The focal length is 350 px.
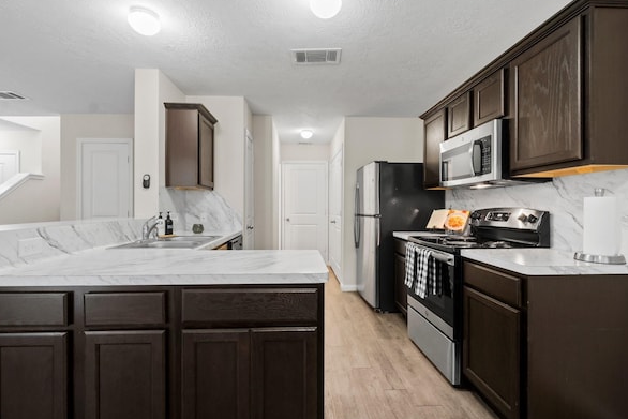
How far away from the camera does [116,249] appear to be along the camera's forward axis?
230cm

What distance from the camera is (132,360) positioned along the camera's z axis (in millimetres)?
1407

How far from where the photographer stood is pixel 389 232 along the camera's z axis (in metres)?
3.87

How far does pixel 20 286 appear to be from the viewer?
1.42 metres

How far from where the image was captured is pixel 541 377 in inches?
65.0

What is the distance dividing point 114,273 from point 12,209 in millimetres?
5841

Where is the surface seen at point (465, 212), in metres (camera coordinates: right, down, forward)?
(1.43, 0.03, 3.32)

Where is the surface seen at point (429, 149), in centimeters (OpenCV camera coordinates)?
(116, -60, 355)

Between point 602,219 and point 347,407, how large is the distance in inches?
66.2

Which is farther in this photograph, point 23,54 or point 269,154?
point 269,154

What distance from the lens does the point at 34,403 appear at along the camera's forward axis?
4.57 ft

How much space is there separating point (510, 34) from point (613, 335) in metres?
2.15

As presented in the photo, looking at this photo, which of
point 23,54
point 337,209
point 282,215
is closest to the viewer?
point 23,54

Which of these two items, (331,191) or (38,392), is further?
(331,191)

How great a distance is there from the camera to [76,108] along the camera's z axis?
16.3 ft

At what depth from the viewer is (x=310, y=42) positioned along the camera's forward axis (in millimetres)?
2763

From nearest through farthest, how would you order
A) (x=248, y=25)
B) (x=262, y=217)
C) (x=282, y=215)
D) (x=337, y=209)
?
(x=248, y=25), (x=262, y=217), (x=337, y=209), (x=282, y=215)

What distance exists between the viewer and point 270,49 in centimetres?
290

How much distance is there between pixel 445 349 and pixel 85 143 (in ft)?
18.3

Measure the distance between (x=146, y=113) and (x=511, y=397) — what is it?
3.51m

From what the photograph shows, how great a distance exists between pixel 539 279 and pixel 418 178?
7.77 ft

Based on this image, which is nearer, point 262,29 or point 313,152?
point 262,29

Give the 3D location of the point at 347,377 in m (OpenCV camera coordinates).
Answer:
(0.24, 1.17, 2.45)
